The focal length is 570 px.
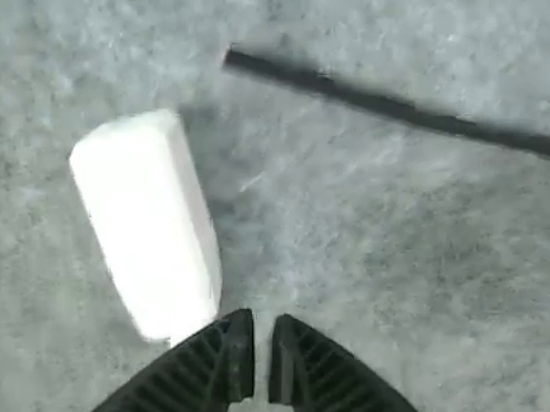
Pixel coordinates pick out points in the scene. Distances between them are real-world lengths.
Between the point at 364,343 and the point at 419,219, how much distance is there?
0.042 m

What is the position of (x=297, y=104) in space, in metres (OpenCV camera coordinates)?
(0.006, -0.026, 0.149)

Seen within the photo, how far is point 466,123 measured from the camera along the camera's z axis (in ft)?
0.490

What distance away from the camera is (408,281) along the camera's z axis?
0.538 ft

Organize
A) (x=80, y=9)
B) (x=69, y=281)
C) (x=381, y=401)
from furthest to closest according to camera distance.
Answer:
(x=69, y=281), (x=80, y=9), (x=381, y=401)

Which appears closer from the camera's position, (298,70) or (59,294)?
(298,70)

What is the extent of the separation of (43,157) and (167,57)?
0.137ft

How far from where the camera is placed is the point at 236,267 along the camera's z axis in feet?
0.535

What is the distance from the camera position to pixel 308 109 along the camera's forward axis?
0.149m

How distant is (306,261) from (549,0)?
9.1cm

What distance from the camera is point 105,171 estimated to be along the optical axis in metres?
0.135

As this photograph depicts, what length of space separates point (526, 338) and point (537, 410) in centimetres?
2.7

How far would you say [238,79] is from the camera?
0.147m

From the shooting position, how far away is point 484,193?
15.6 centimetres

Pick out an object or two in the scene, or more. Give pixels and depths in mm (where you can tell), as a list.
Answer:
- white rectangular block (149, 223): 140 mm
- black cable (446, 123)

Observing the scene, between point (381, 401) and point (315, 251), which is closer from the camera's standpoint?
point (381, 401)

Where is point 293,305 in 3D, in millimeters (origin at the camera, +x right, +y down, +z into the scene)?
(5, 29, 167)

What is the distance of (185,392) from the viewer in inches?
3.96
